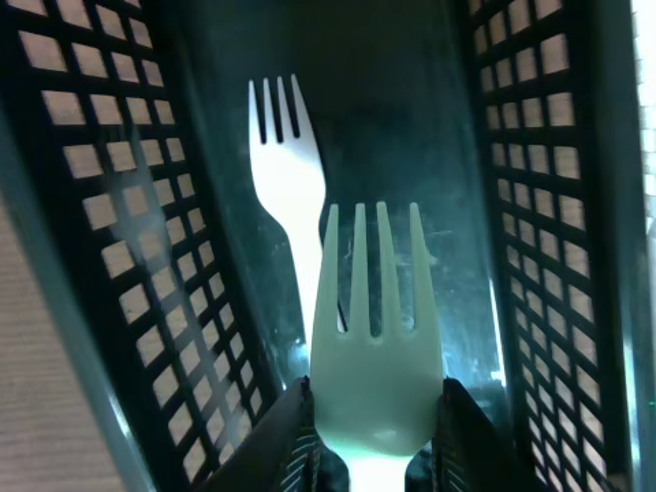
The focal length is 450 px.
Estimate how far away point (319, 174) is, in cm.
16.1
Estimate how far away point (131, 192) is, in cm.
11.9
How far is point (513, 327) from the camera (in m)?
0.176
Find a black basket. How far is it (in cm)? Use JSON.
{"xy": [100, 81], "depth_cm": 11.4}
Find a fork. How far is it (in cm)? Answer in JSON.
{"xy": [376, 373], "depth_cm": 8.9}
